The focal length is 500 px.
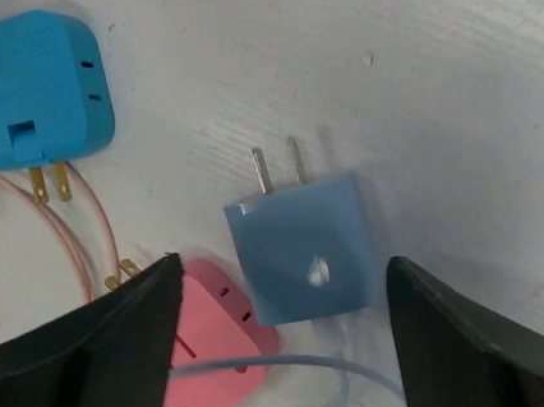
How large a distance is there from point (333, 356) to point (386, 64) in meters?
0.108

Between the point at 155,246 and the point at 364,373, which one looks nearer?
the point at 364,373

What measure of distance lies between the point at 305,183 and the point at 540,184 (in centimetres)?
7.6

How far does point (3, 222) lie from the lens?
0.242 meters

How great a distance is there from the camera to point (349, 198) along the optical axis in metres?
0.154

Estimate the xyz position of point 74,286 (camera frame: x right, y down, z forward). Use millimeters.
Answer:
(-91, 38, 234)

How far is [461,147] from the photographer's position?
15.6 centimetres

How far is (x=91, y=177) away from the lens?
215mm

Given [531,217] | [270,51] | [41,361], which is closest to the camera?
[41,361]

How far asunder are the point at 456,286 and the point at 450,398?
8.2 centimetres

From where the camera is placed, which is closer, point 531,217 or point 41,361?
point 41,361

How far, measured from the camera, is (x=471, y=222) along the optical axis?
16.0 cm

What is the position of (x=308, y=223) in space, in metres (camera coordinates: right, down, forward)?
(0.011, 0.006, 0.156)

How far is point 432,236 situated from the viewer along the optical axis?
0.166 m

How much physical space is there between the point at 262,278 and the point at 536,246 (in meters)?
0.088

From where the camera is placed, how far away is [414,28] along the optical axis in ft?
0.503

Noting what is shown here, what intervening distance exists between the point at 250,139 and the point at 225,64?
28mm

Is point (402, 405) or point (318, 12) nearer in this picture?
point (318, 12)

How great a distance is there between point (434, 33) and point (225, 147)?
0.082m

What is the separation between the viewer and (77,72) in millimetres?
186

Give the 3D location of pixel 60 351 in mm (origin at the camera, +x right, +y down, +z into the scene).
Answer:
(-33, 23, 79)

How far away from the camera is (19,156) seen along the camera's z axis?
0.665 ft

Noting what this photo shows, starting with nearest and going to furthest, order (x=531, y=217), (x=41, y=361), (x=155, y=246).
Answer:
(x=41, y=361)
(x=531, y=217)
(x=155, y=246)
